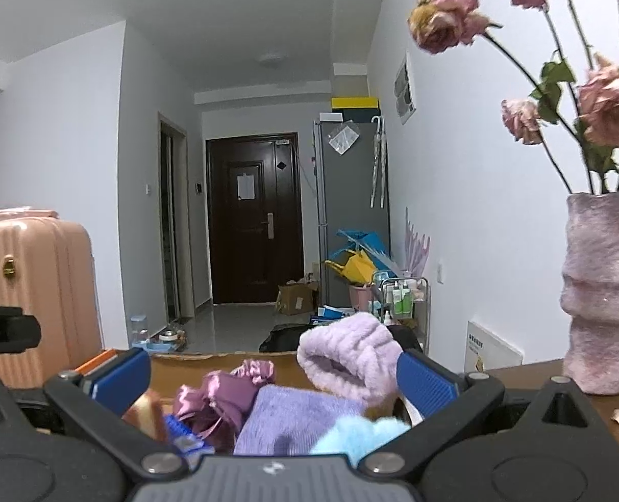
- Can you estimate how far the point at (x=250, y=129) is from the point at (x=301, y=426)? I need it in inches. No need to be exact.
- 184 in
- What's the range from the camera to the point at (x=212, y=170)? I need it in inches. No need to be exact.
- 182 in
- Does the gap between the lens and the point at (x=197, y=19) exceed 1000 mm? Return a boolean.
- true
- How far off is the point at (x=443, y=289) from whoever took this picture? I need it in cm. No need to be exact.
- 167 cm
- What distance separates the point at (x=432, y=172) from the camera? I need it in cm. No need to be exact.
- 176 cm
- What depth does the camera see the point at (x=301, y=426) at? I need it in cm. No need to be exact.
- 25 cm
